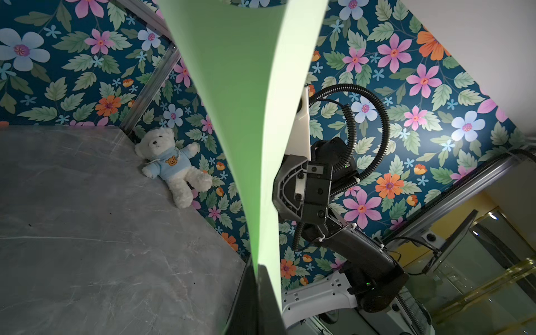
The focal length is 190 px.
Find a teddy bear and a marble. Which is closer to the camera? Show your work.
Teddy bear: pixel (168, 164), depth ≈ 70.0 cm
Marble: pixel (116, 263), depth ≈ 43.2 cm
Depths: 43.2 < 70.0
Answer: marble
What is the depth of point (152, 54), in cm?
65.1
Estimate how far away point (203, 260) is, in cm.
62.3
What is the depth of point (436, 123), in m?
0.60
